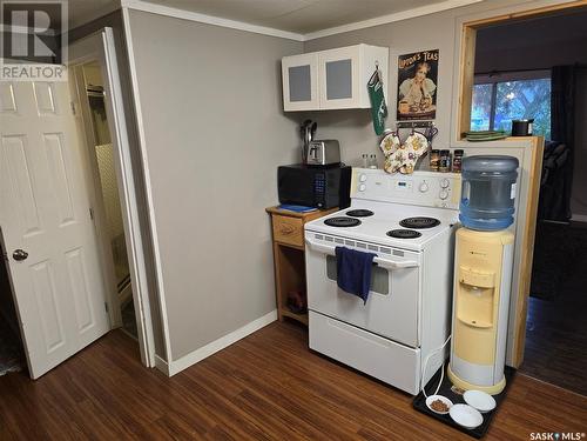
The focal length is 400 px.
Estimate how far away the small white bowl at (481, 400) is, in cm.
216.8
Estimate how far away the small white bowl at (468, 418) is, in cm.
206.2
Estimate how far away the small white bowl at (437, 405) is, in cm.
219.7
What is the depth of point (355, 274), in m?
2.230
